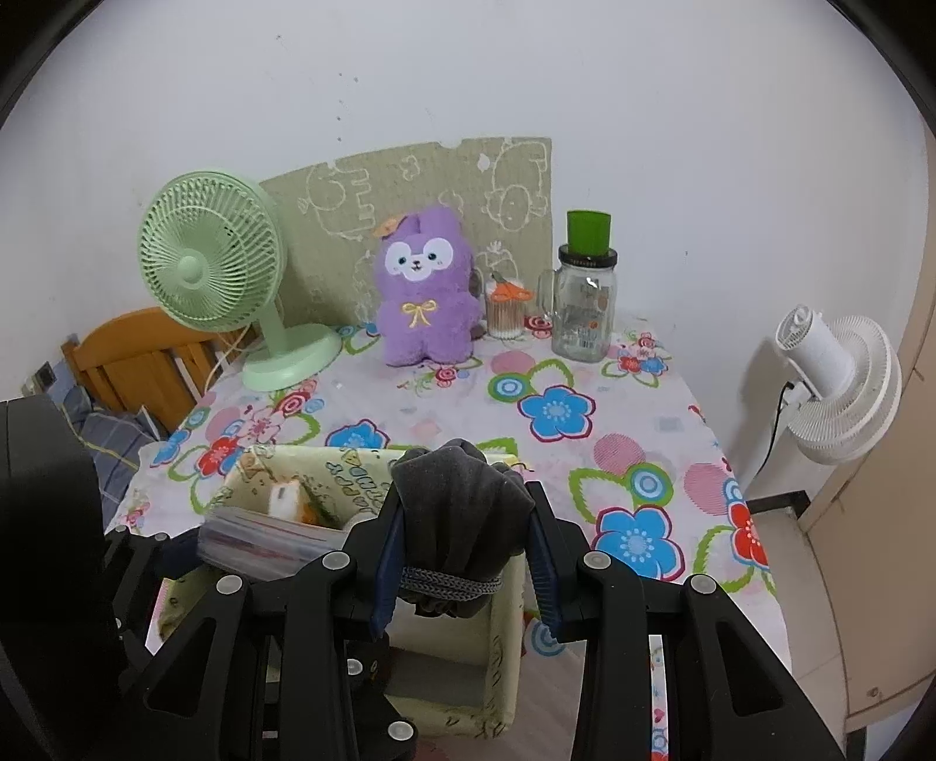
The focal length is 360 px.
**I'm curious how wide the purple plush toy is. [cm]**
12.1 centimeters

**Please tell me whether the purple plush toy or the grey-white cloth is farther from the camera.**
the purple plush toy

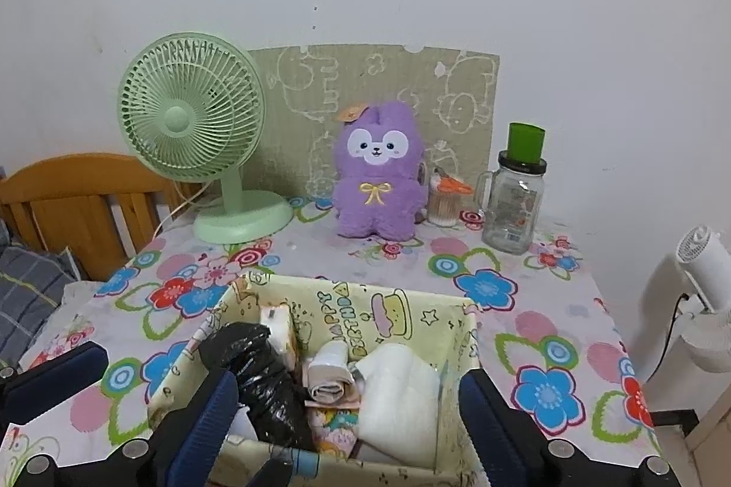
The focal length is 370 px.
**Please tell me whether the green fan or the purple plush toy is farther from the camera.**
the purple plush toy

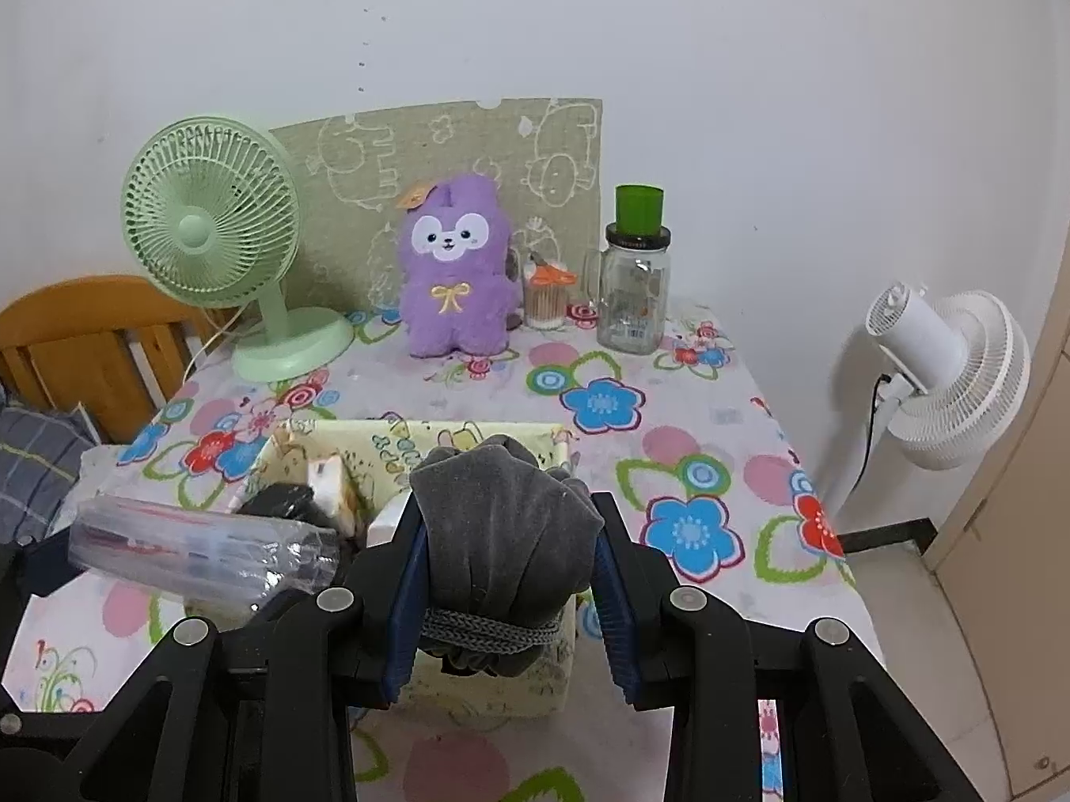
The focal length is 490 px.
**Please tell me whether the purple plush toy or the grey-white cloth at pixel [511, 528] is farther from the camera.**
the purple plush toy

